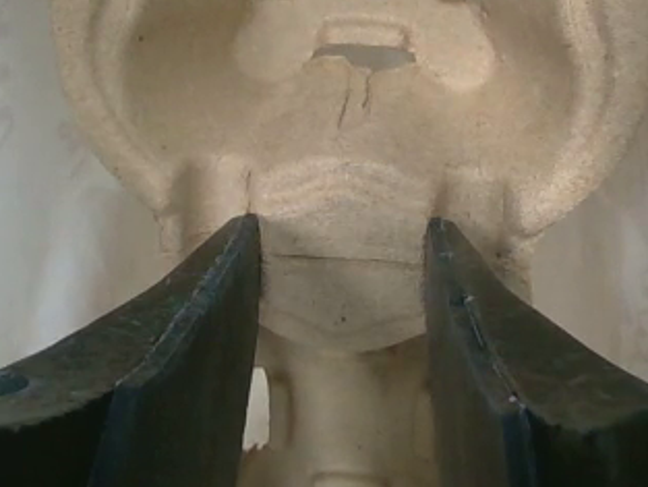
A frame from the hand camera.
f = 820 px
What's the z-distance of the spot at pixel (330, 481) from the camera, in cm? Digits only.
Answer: 18.3
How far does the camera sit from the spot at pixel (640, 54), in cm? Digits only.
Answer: 12.7
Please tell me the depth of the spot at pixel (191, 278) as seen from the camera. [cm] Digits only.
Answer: 11.3
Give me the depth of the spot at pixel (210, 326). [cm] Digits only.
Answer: 10.2
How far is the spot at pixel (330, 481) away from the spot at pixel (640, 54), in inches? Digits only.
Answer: 4.3
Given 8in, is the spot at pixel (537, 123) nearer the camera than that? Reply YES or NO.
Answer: YES.
